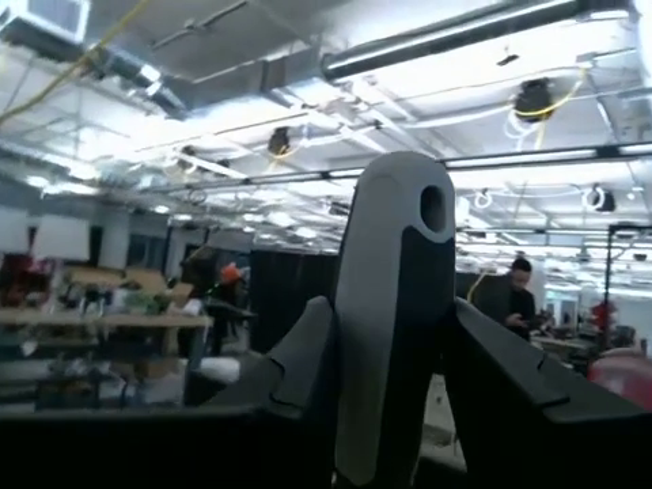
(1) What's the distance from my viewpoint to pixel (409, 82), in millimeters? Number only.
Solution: 3344
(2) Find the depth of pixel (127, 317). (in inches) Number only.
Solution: 99.4
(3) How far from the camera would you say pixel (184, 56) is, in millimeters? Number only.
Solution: 3654
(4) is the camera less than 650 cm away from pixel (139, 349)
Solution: yes
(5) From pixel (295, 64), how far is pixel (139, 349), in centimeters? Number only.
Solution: 228.2
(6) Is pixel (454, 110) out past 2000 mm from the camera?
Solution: yes
